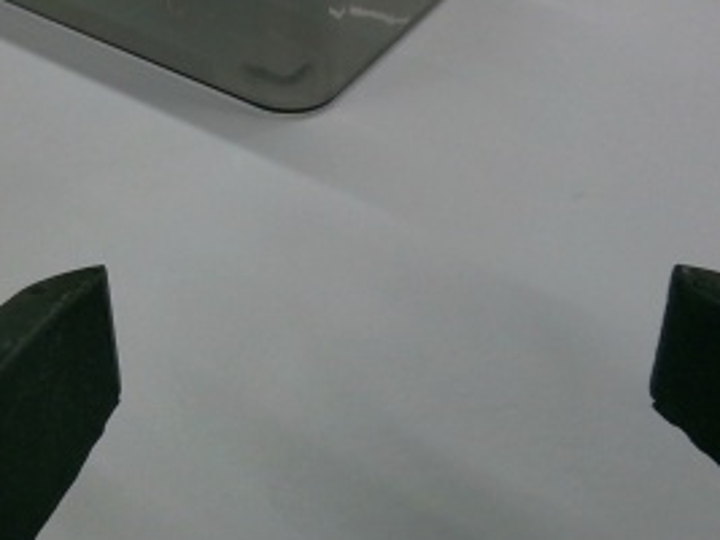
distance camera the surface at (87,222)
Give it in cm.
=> Roughly 17.1 centimetres.
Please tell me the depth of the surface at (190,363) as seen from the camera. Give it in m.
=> Roughly 0.146 metres.
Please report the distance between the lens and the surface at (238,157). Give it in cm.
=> Roughly 19.6 centimetres.
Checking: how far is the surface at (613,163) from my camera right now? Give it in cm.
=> Roughly 21.5 centimetres.
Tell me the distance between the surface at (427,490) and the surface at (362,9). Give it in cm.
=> Roughly 16.2 centimetres.
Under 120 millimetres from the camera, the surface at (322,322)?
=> No.
